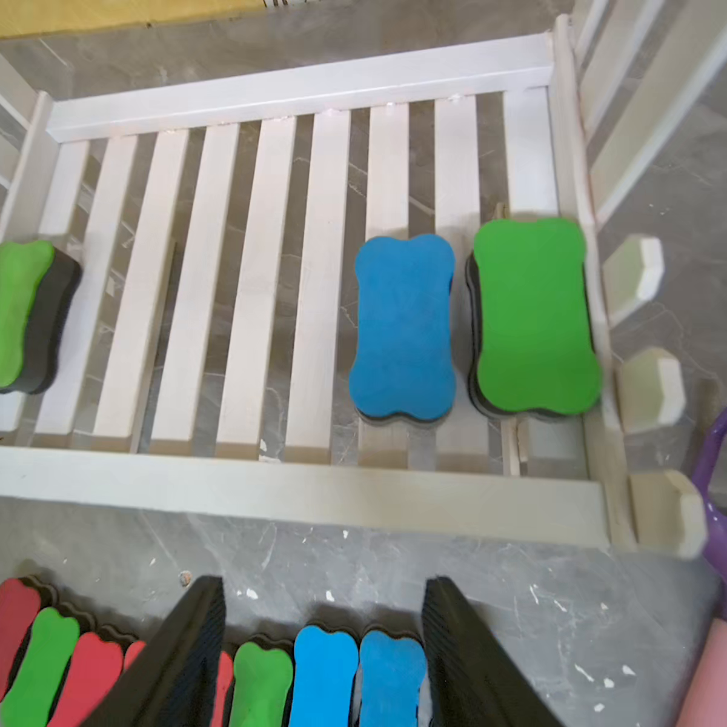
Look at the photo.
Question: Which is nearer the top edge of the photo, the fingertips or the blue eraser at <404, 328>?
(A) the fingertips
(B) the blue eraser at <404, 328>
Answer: (B) the blue eraser at <404, 328>

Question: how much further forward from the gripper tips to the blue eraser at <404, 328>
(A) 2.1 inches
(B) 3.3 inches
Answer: (B) 3.3 inches

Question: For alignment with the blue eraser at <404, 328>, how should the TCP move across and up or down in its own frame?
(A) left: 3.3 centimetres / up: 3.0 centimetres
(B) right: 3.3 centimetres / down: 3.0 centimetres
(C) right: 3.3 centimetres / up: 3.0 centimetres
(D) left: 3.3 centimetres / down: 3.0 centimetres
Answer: (C) right: 3.3 centimetres / up: 3.0 centimetres

